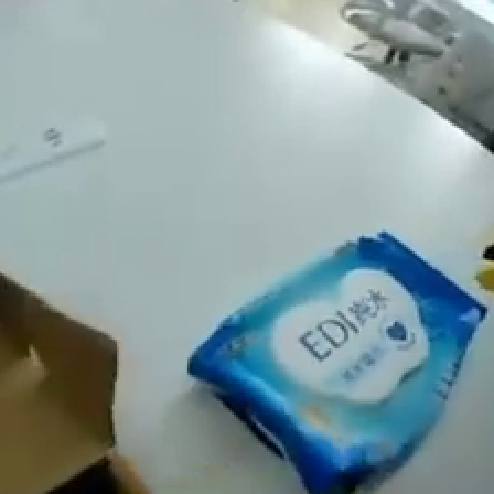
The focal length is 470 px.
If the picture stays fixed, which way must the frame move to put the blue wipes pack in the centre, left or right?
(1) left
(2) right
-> (2) right
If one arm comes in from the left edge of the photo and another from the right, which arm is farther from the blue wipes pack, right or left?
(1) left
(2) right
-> (1) left
